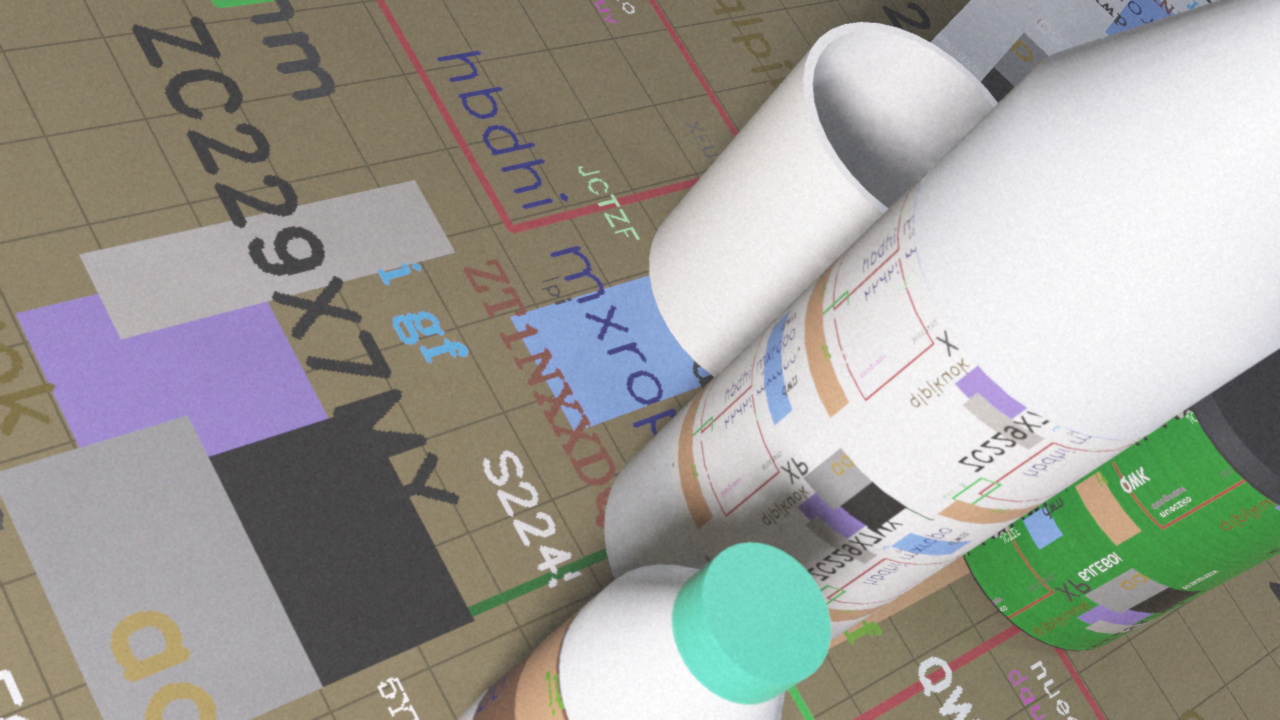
Quick one: depth of the bottle at 675,646? [cm]
From where the picture was taken, the bottle at 675,646 is about 32.8 cm away.

Estimate the distance from the camera to the spot at pixel 172,518. [cm]
The spot at pixel 172,518 lies at roughly 39.7 cm from the camera.

what is distance of the spot at pixel 228,664 to the camera
[cm]
From the viewpoint of this photo, the spot at pixel 228,664 is 38.6 cm away.

Tell me the distance from the viewpoint to the spot at pixel 683,414. [cm]
Along the camera's viewing axis, the spot at pixel 683,414 is 43.5 cm out.

Work out how far the spot at pixel 986,496 is from the camera's viewpoint. [cm]
In camera coordinates, the spot at pixel 986,496 has a depth of 36.2 cm.

